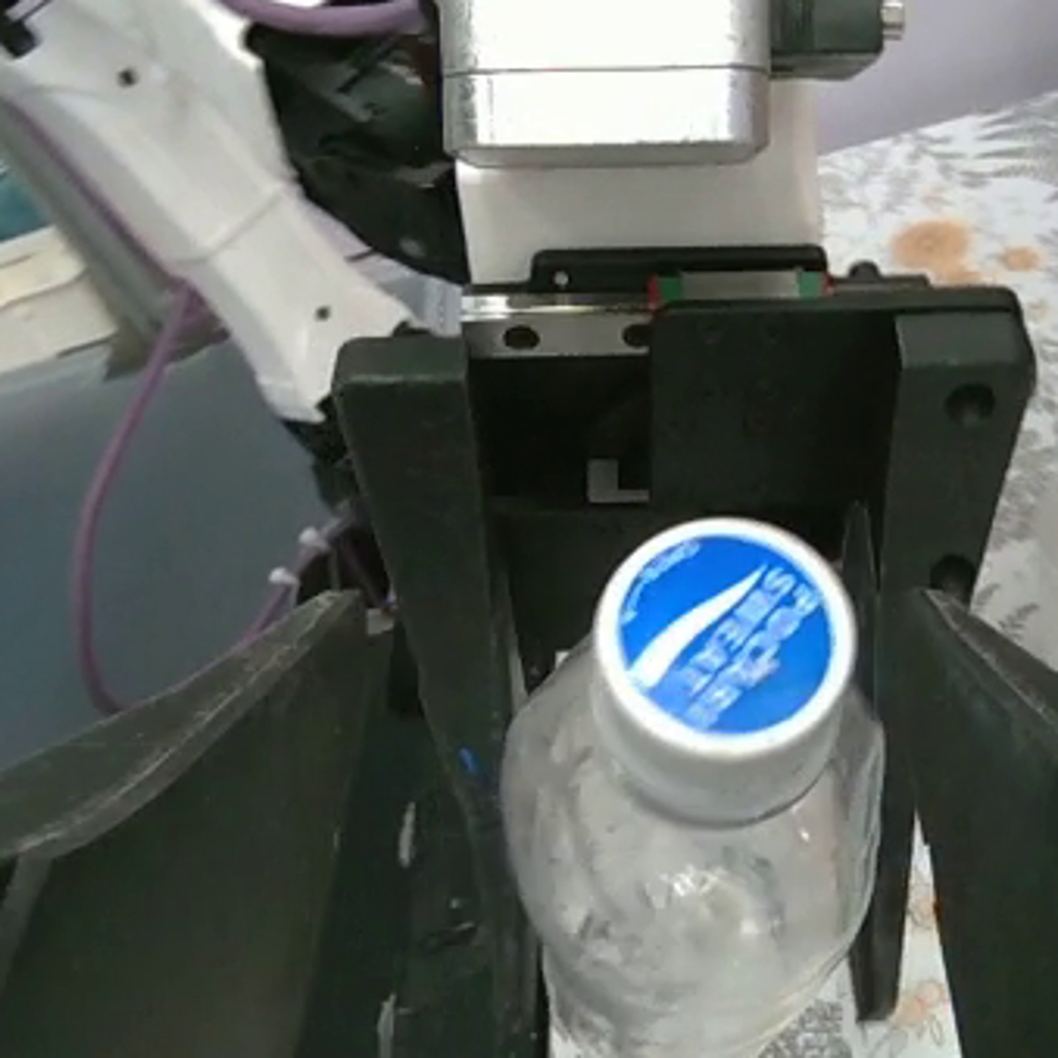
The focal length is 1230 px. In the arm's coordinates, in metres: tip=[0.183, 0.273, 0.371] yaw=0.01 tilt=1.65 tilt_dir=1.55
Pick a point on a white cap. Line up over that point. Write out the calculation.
White cap: at (722, 625)
Where the gripper would land: (632, 617)
Offset right in the picture ≈ 0.012 m
Offset up in the picture ≈ -0.007 m
Picture right, in the arm's axes = (cos(yaw), sin(yaw)) = (cos(0.01), sin(0.01)) = (1.000, 0.010)
Picture up, in the arm's axes = (-sin(yaw), cos(yaw)) = (-0.010, 1.000)
Move = offset right · picture right + offset up · picture up = 0.012 · (1.000, 0.010) + (-0.007) · (-0.010, 1.000) = (0.012, -0.007) m
Goal = tip + move = (0.183, 0.273) + (0.012, -0.007) = (0.195, 0.266) m
Length of the move = √(0.012² + (-0.007)²) = 0.014 m
Lined up already (within 0.02 m)? 0.014 < 0.02, so yes
